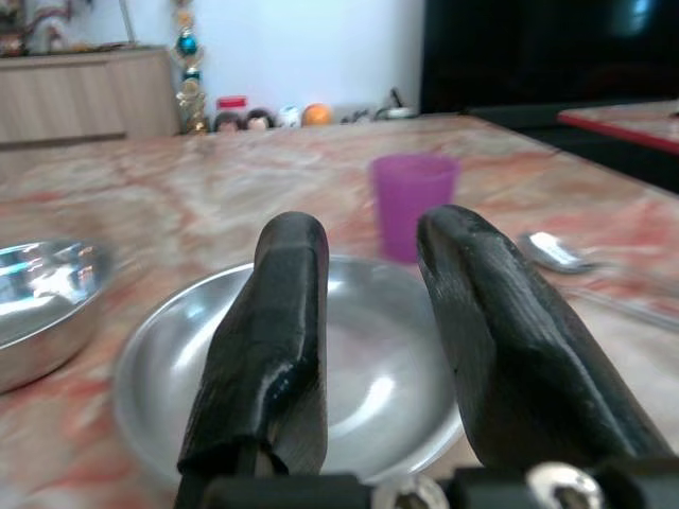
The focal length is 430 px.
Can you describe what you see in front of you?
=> My two black gripper fingers are over a marbled tabletop, with a wide silver dish just behind them. A purple cup and a metal spoon are further back and to the right, and part of a metal bowl shows on the left. Some small items, including an orange round one, sit at the far edge of the table near a pale wall and a large dark screen-like panel.
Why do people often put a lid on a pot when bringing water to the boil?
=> A lid traps heat and steam, so the water boils sooner and less energy is used.
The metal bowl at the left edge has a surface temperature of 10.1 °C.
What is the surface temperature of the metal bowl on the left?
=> The bowl's surface temperature is 10.1 °C.
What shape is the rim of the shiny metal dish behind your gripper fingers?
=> Round
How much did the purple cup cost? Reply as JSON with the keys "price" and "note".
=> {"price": null, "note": "I can't tell what the cup cost from the photo."}
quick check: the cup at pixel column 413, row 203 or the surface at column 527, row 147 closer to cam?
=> Weighing the cup at pixel column 413, row 203 against the surface at column 527, row 147 for camera distance, the nearer is the cup at pixel column 413, row 203.
